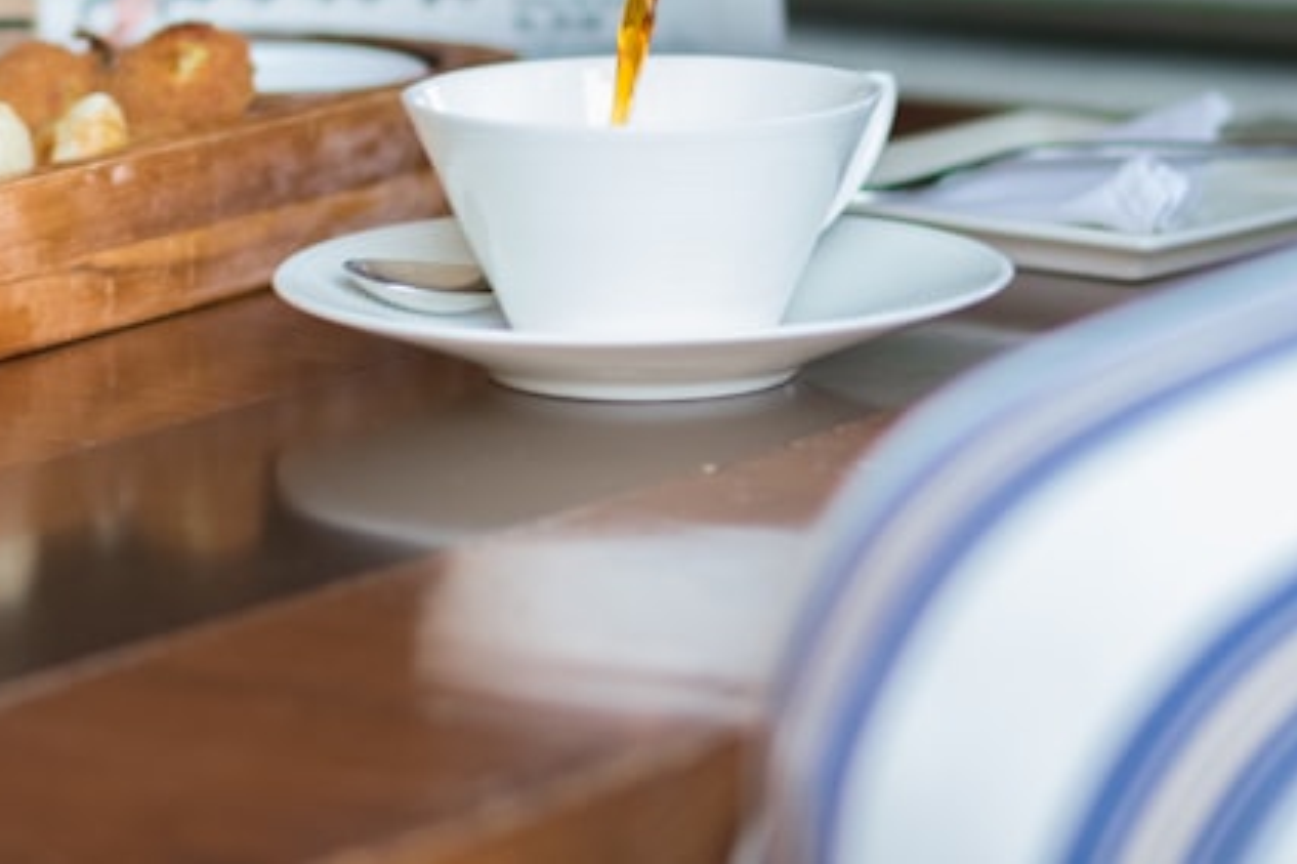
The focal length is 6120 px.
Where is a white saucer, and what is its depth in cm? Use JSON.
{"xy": [665, 370], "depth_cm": 127.6}
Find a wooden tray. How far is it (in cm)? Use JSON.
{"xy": [133, 229], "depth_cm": 137.2}
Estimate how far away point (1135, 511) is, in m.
0.999
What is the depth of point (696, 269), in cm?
126.7
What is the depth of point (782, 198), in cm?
126.9
